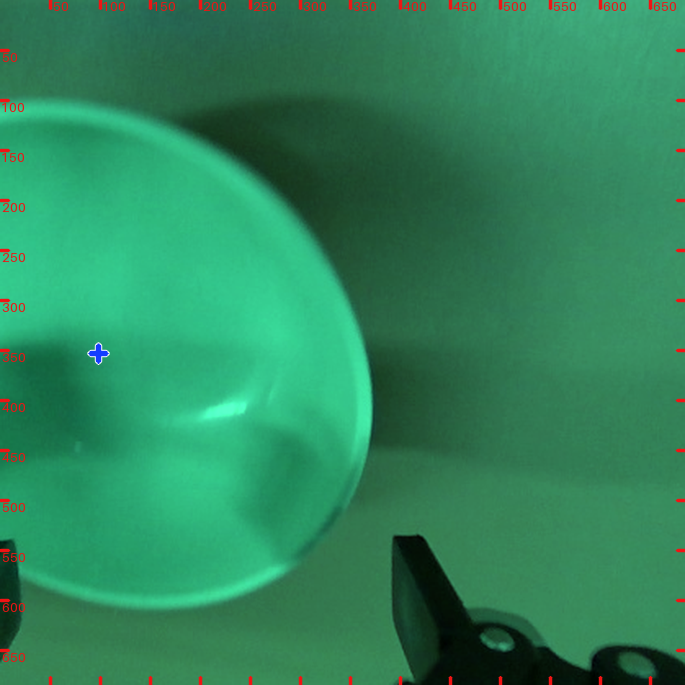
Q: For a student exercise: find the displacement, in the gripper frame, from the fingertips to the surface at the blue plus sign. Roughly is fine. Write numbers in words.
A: left: four centimetres; up: four centimetres; forward: four centimetres
